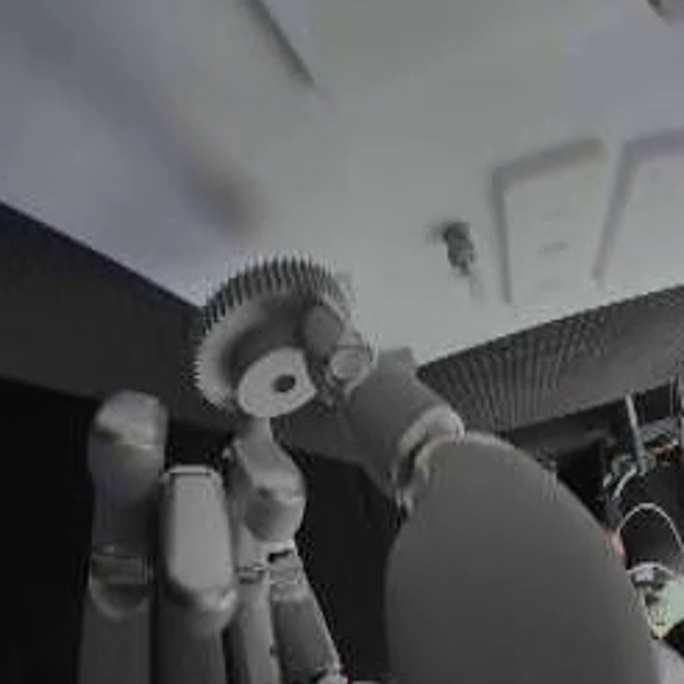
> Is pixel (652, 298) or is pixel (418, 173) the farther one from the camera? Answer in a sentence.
Between pixel (652, 298) and pixel (418, 173), the object deeper in the scene is pixel (652, 298).
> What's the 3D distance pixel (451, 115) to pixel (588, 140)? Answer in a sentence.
distance from pixel (451, 115) to pixel (588, 140) is roughly 63 mm
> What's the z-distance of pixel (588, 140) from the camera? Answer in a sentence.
In camera coordinates, pixel (588, 140) has a depth of 135 mm.
